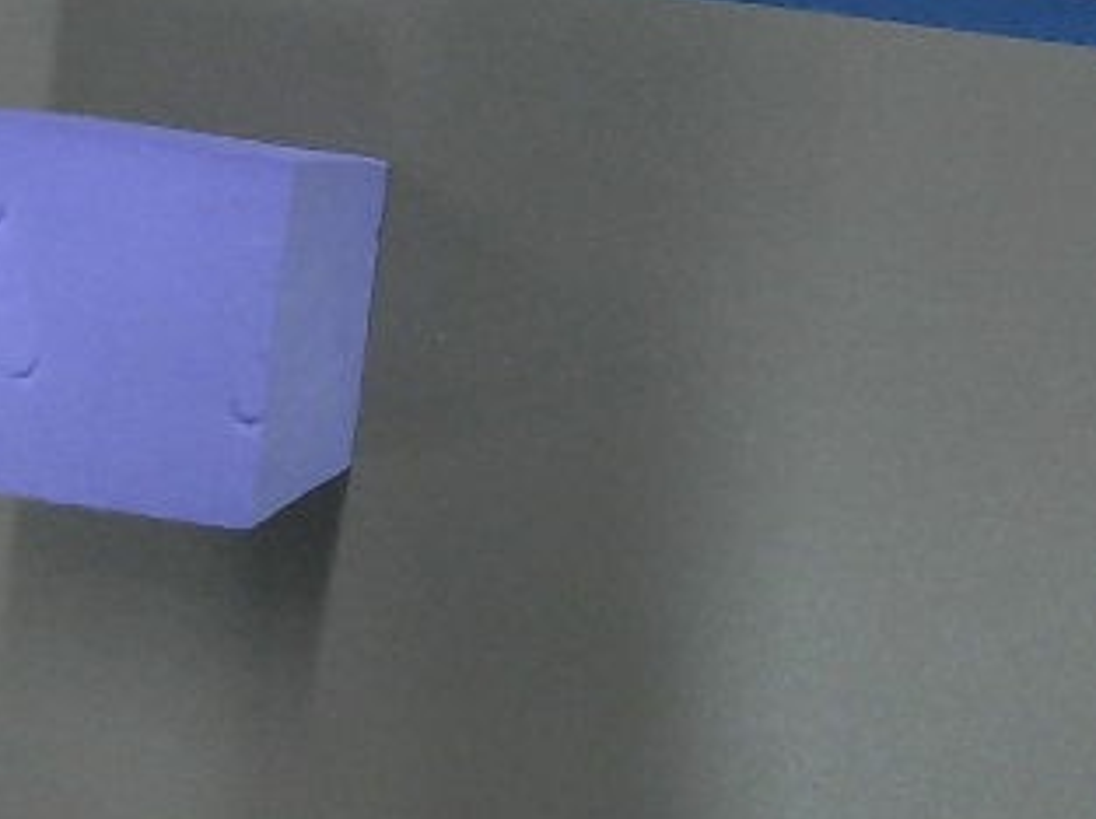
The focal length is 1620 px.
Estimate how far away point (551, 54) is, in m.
0.310
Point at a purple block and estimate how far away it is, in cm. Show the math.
Pixel: (131, 302)
Opposite edges: (102, 505), (156, 127)
Apparent size = √((156 - 102)² + (505 - 127)²) = 382 px
Real size ≈ 6.0 cm
Depth = focal length · real size / apparent size = 1620 · 6.0 / 382 = 25.4 cm
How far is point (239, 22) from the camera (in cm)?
31.1
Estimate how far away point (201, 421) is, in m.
0.255
